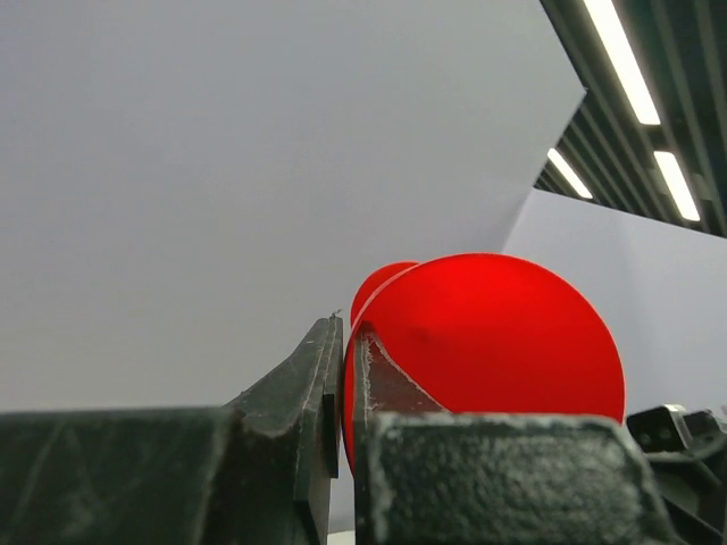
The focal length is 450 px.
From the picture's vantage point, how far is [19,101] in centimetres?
46.5

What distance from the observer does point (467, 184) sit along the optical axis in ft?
2.961

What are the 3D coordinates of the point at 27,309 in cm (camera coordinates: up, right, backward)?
(-4.0, -41.6, -53.7)

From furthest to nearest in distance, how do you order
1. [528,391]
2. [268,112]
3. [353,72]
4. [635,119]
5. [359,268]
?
[635,119]
[359,268]
[353,72]
[268,112]
[528,391]

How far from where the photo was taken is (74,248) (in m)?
0.543

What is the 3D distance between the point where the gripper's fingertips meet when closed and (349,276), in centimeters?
65.9

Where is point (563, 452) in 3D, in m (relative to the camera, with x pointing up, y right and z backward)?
(-0.013, 0.014, -0.032)

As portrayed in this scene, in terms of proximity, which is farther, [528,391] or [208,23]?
[208,23]

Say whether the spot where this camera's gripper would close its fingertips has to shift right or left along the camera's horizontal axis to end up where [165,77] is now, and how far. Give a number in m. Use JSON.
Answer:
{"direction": "left", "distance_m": 0.237}

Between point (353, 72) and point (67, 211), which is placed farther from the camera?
point (353, 72)

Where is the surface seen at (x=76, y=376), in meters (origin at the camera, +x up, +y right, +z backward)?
(-0.135, -0.396, -0.597)

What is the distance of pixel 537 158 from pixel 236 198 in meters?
0.715

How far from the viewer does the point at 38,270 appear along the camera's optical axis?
20.84 inches

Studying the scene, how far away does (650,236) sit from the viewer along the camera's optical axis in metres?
0.891

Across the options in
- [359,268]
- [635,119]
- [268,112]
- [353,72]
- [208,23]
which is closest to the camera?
[208,23]

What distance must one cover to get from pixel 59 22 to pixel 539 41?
80.2 cm

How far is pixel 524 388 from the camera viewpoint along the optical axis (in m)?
0.155

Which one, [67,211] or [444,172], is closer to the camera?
[67,211]

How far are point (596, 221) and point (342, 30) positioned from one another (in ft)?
2.208

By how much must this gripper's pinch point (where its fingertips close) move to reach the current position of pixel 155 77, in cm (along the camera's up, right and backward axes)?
(25.1, -24.6, -36.8)

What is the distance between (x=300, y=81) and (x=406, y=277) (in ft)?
1.794

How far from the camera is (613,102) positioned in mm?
2478

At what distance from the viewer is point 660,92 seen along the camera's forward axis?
7.439ft

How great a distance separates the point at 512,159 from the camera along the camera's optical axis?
0.964 metres

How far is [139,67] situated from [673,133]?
2.925 m

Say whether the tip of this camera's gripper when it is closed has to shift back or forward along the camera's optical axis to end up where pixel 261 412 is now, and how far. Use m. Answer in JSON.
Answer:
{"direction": "back", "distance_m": 0.077}

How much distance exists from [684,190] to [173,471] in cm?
387.2
